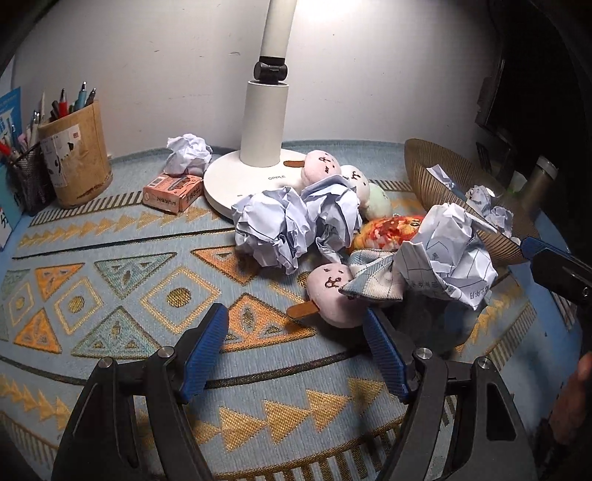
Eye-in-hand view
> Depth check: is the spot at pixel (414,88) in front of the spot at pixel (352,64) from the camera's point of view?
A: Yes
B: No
B
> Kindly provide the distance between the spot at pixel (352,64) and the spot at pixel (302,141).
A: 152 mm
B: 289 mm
A
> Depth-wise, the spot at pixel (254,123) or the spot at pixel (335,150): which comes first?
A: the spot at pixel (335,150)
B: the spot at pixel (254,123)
B
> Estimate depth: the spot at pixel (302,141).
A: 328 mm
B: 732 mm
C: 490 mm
A
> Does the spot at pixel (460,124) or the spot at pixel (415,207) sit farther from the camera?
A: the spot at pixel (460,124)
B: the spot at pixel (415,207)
A
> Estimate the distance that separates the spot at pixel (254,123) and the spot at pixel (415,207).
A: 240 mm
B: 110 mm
A
